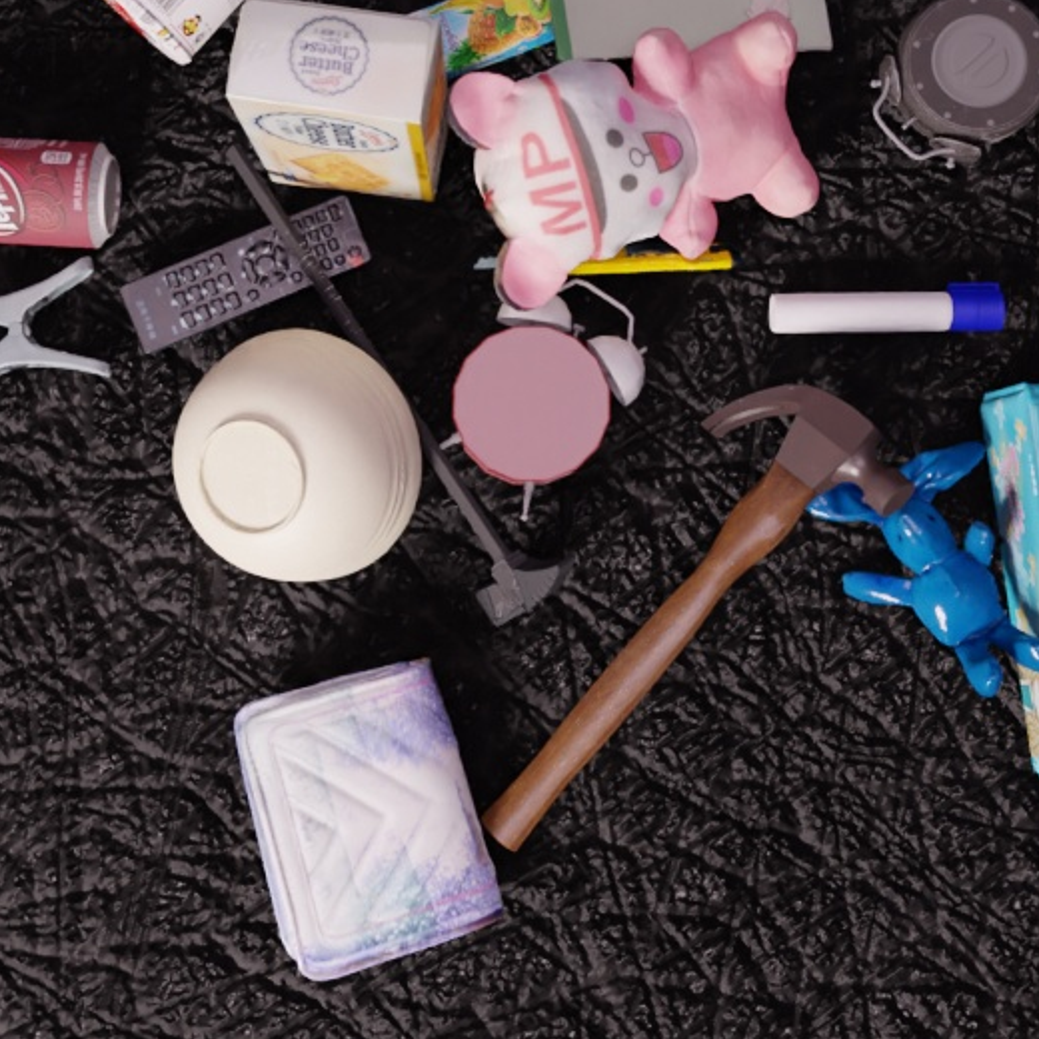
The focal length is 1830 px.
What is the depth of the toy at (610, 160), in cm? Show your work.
Edges: (457, 134), (795, 38)
True size across the view ≈ 20.2 cm
Size in pixels = √((795 − 457)² + (134 − 38)²) = 351 px
Depth = focal length × true size / size in pixels = 1830 × 20.2 / 351 = 105.3 cm
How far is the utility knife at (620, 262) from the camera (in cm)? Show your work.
Edges: (474, 268), (734, 261)
True size across the view ≈ 15.5 cm
Size in pixels = √((734 − 474)² + (268 − 261)²) = 260 px
Depth = focal length × true size / size in pixels = 1830 × 15.5 / 260 = 109.1 cm
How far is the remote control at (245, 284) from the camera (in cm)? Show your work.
Edges: (130, 321), (360, 225)
True size across the view ≈ 15.2 cm
Size in pixels = √((360 − 130)² + (321 − 225)²) = 249 px
Depth = focal length × true size / size in pixels = 1830 × 15.2 / 249 = 111.7 cm
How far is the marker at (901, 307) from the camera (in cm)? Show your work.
Edges: (767, 311), (1005, 306)
True size across the view ≈ 14.2 cm
Size in pixels = √((1005 − 767)² + (311 − 306)²) = 238 px
Depth = focal length × true size / size in pixels = 1830 × 14.2 / 238 = 109.2 cm
